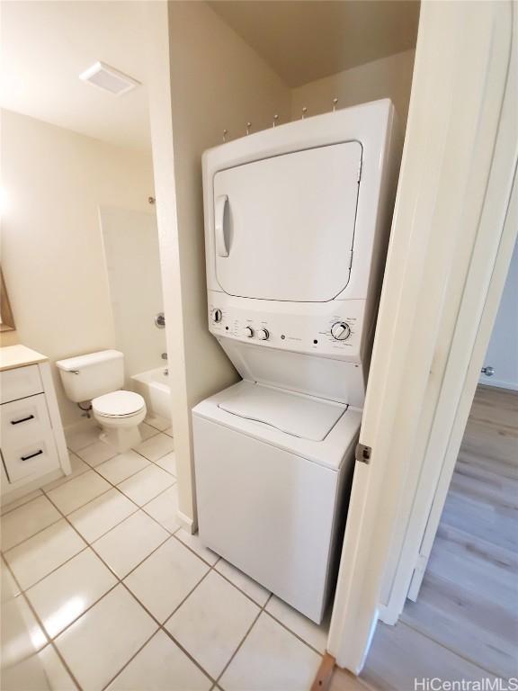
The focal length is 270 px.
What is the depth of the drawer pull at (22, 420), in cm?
165.2
